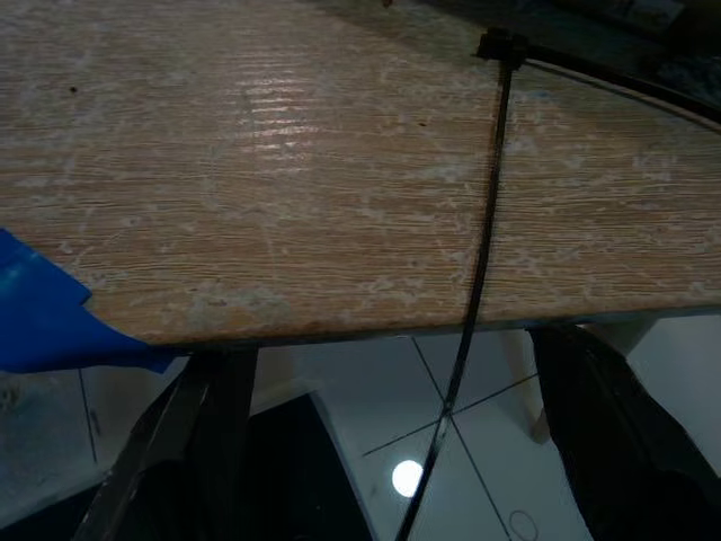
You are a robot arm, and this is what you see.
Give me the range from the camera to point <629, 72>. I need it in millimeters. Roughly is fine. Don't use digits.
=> one hundred seventeen millimetres
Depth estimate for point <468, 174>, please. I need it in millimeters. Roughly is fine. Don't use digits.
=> one hundred three millimetres
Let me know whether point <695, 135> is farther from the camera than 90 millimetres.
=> yes
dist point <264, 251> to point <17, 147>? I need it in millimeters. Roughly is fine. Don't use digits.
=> sixty-five millimetres
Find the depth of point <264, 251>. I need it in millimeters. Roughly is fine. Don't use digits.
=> ninety-two millimetres
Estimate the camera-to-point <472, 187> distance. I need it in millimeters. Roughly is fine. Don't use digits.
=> one hundred two millimetres
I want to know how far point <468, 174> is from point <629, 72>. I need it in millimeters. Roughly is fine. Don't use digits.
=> fifty-six millimetres
